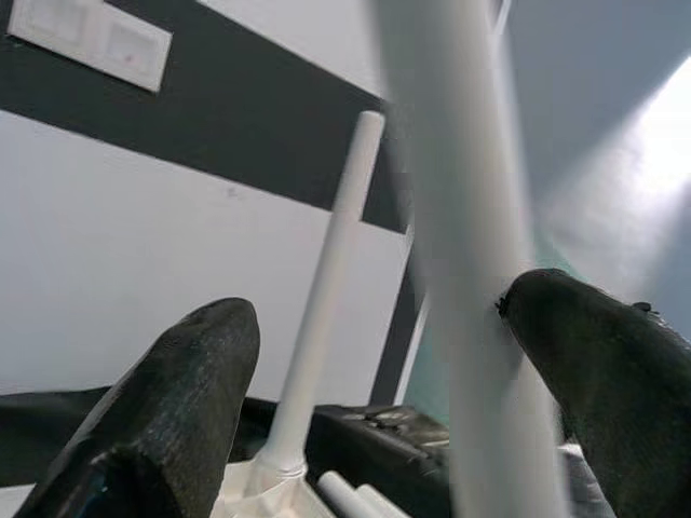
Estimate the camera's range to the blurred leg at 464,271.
103 mm
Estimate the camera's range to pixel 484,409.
104 mm
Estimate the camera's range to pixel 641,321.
69 mm
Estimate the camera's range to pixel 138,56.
524 mm
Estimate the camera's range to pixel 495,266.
102 mm
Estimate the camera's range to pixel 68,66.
492 mm
